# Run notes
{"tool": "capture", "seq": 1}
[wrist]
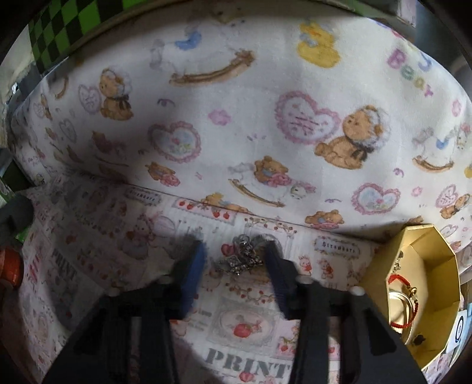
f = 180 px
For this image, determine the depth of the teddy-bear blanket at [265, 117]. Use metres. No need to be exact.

~0.07 m.

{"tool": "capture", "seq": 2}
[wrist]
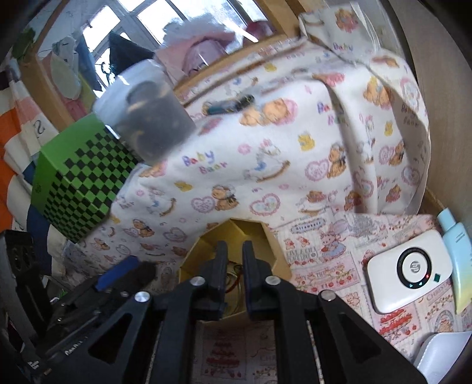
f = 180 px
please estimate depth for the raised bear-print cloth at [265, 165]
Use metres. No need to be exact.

~0.16 m.

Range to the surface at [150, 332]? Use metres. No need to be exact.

~0.05 m.

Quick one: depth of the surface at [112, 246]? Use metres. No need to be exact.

~0.27 m.

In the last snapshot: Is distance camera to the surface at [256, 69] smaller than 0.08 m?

Nope.

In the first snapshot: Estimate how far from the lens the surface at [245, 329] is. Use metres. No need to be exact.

~0.09 m.

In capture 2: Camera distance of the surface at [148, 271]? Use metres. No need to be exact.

~0.13 m.

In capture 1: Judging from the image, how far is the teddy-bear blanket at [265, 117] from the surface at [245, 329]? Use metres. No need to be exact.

~0.12 m.

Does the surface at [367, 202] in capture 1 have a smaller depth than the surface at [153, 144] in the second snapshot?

Yep.

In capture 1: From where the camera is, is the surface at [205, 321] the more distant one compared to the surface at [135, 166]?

Nope.

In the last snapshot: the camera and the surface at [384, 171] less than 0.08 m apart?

Nope.

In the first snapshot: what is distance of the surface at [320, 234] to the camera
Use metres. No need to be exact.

~0.13 m.

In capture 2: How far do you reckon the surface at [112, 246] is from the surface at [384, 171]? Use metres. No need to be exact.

~0.45 m.

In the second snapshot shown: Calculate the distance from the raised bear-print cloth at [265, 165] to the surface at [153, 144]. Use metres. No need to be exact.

~0.12 m.

